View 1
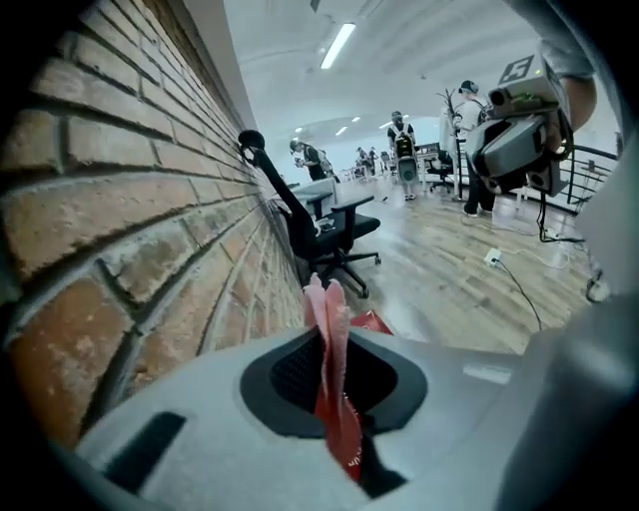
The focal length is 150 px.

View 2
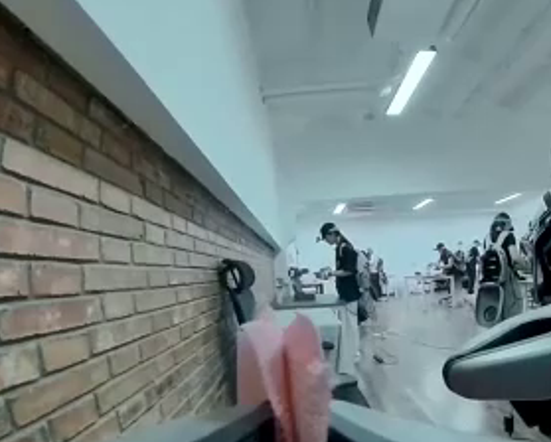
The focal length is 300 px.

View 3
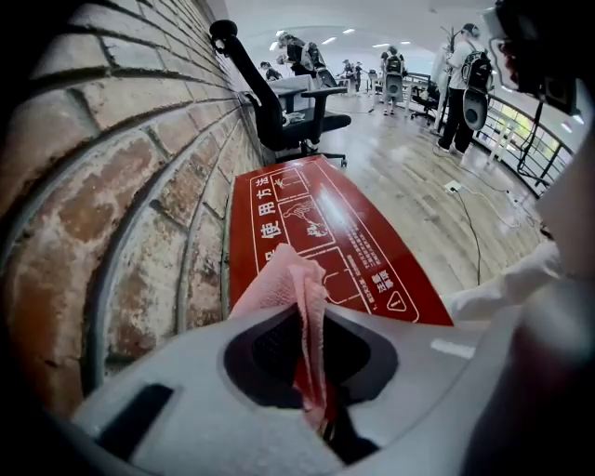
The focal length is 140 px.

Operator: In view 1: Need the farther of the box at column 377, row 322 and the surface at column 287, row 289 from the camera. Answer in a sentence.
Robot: The surface at column 287, row 289 sits farther back.
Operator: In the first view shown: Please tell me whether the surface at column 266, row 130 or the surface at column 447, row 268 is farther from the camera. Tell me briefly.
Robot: The surface at column 266, row 130, by depth.
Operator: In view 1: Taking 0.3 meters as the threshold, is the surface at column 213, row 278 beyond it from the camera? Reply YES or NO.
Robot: NO
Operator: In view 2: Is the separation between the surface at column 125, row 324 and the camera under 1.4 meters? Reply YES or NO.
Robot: YES
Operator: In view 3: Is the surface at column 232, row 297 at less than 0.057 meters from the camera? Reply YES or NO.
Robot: NO
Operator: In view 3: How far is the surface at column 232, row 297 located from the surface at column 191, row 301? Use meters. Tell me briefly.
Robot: approx 0.037 meters
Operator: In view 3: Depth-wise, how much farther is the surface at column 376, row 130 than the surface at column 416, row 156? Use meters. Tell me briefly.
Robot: Close to 0.474 meters.
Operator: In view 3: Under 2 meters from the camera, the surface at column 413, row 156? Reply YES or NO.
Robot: YES
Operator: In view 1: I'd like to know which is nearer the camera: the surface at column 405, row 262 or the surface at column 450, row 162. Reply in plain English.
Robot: The surface at column 405, row 262, by the look of it.
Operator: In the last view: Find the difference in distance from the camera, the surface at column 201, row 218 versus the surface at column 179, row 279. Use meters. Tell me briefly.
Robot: 0.058 meters.
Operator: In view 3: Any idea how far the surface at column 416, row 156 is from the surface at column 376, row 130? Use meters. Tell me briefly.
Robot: approx 0.836 meters
